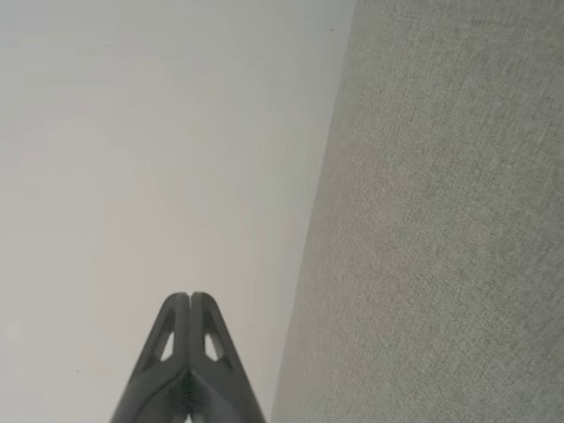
1. How much greater is the camera distance to pixel column 157, row 218 than to pixel column 456, row 91? Measure in centimeters.
In this image, pixel column 157, row 218 is behind pixel column 456, row 91 by roughly 33.3 centimeters.
2. How far into the scene is pixel column 322, row 66, counting from the camera? Measure in centimeters.
The range from the camera to pixel column 322, row 66 is 56.4 centimeters.
3. Find the distance between pixel column 214, row 21 and the camera. Measure in centimeters.
The distance from the camera to pixel column 214, row 21 is 49.2 centimeters.
